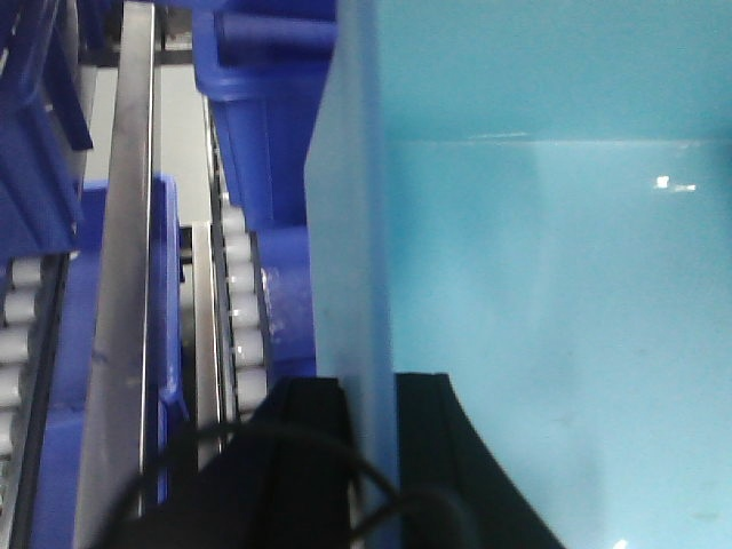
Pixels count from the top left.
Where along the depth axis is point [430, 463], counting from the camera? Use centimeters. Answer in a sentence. The distance between the lens and point [430, 463] is 8.3 cm.
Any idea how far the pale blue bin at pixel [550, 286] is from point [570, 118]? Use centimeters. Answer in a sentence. The real-world distance between the pale blue bin at pixel [550, 286] and point [570, 118] is approximately 7.4 cm.
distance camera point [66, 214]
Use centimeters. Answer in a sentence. Looking through the camera, point [66, 214] is about 50.5 cm away.
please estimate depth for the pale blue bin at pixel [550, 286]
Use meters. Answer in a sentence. From the lens, the pale blue bin at pixel [550, 286] is about 0.221 m away.
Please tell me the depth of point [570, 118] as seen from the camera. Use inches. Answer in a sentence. In this image, the depth of point [570, 118] is roughly 9.5 in.
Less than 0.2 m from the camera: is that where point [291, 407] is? Yes
